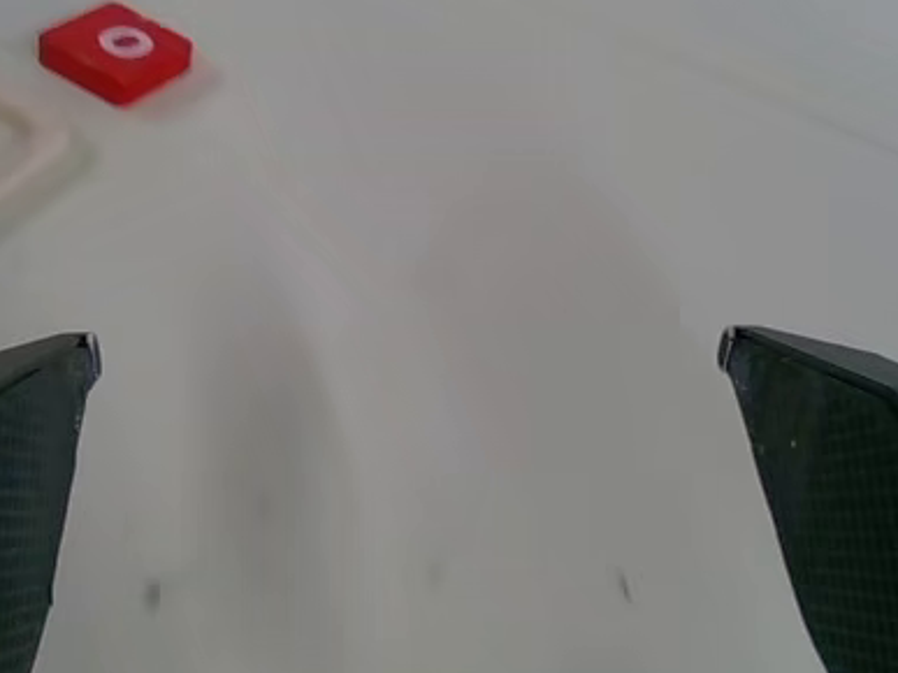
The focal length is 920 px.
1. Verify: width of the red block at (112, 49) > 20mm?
yep
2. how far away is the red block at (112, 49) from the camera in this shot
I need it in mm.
277
